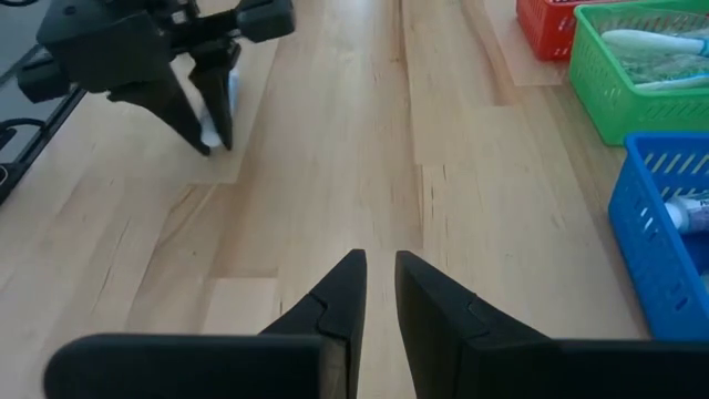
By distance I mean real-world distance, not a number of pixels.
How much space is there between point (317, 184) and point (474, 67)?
0.636ft

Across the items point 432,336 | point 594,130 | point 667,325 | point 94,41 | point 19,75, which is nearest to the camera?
point 432,336

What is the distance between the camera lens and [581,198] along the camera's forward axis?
0.791ft

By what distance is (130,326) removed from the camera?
0.216 meters

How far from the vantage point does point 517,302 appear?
0.670 feet

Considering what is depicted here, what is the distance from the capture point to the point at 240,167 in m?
0.286

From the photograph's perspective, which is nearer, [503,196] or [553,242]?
[553,242]

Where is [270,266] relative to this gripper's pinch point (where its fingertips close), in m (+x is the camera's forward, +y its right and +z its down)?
(0.123, -0.063, 0.023)

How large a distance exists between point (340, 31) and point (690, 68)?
0.998ft

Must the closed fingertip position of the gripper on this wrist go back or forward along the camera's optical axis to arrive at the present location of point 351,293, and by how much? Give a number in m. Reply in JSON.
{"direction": "back", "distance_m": 0.034}

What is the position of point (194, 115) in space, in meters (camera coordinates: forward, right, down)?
(0.277, -0.122, -0.067)

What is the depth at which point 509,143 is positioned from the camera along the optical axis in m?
0.276

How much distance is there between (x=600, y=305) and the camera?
0.652ft

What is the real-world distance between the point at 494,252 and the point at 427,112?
0.137 metres

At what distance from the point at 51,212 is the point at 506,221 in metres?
0.337

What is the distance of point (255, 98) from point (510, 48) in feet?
0.827

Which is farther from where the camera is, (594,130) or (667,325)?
(594,130)

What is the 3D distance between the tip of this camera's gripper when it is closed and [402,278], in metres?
0.017

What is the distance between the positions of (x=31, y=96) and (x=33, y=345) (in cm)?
15.3

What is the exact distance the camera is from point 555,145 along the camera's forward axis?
0.271 meters

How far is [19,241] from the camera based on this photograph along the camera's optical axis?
0.263 m

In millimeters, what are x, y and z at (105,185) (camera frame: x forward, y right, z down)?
(288, -198, -13)

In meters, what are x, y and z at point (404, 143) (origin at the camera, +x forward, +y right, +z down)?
(0.286, 0.042, -0.046)

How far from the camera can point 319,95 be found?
331 mm

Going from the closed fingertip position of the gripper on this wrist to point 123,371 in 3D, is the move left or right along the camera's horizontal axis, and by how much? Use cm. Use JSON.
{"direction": "left", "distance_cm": 3.2}

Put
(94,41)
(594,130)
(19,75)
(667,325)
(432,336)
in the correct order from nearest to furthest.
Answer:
1. (432,336)
2. (667,325)
3. (94,41)
4. (19,75)
5. (594,130)

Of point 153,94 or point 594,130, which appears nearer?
point 153,94
